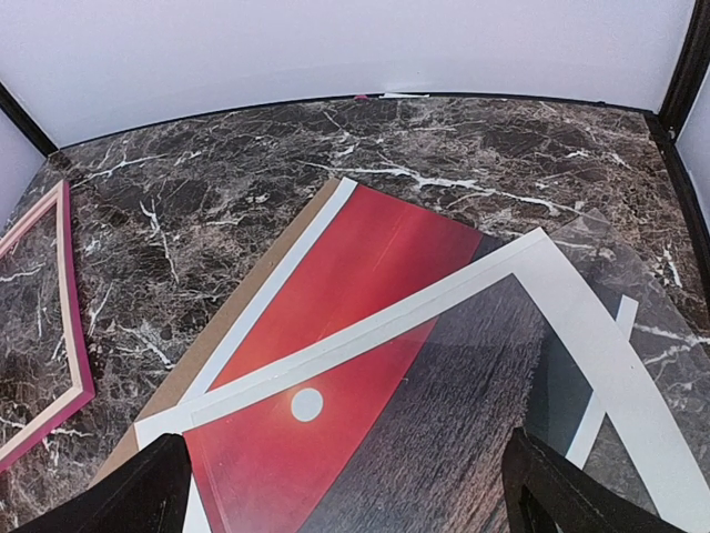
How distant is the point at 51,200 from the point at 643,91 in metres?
0.93

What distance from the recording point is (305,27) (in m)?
0.41

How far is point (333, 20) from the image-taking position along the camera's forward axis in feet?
1.29

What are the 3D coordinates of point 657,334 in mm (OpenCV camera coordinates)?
(253, 55, 233)

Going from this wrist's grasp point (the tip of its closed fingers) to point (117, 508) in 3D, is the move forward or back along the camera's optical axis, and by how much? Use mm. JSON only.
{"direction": "back", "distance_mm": 36}

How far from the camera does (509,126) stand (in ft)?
1.24

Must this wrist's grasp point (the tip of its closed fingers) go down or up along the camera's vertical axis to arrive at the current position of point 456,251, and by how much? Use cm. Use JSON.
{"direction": "up", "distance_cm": 6.5}

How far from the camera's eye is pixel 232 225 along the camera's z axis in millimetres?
390

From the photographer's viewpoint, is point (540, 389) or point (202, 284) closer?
point (540, 389)

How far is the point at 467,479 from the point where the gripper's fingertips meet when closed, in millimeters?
178

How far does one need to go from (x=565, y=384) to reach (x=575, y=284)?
8.3 cm

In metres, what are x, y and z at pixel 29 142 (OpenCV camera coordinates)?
(-0.741, -0.292, 0.645)

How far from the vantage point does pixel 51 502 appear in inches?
10.48

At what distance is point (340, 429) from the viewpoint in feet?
0.85

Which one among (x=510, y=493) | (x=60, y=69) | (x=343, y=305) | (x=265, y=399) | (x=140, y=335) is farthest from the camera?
(x=60, y=69)

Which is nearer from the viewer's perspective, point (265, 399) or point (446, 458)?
point (446, 458)

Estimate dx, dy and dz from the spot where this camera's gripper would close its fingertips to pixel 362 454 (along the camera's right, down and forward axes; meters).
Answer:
(0.012, 0.080, 0.153)

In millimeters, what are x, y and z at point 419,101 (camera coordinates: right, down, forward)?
(91, -201, 426)

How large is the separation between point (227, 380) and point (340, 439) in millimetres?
107

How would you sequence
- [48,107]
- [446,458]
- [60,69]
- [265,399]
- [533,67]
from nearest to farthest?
[446,458]
[265,399]
[533,67]
[60,69]
[48,107]

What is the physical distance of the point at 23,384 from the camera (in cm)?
35.2

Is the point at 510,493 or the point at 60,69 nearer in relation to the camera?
the point at 510,493

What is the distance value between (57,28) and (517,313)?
2.470ft

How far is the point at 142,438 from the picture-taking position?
0.924 ft

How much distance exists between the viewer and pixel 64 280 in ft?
1.31

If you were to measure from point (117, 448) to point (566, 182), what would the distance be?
50.4cm

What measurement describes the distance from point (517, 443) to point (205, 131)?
53.9 cm
